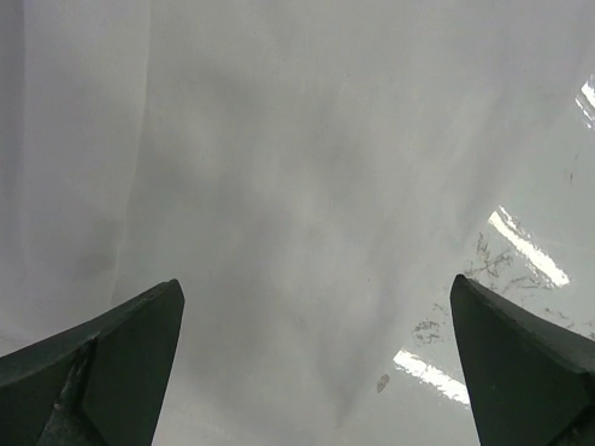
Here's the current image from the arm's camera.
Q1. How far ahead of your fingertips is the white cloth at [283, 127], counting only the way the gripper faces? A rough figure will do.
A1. roughly 6 centimeters

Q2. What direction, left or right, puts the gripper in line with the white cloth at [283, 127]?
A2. left

